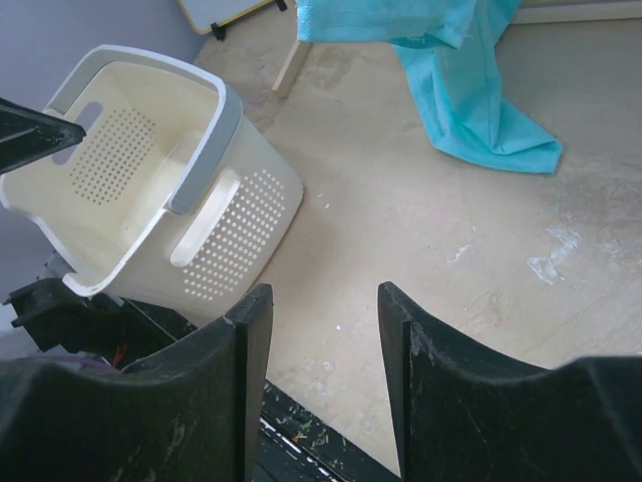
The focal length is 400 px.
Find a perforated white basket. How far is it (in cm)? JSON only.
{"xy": [171, 208], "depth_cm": 37.1}
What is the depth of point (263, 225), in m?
0.491
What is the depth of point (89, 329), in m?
0.535
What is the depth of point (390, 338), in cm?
11.7
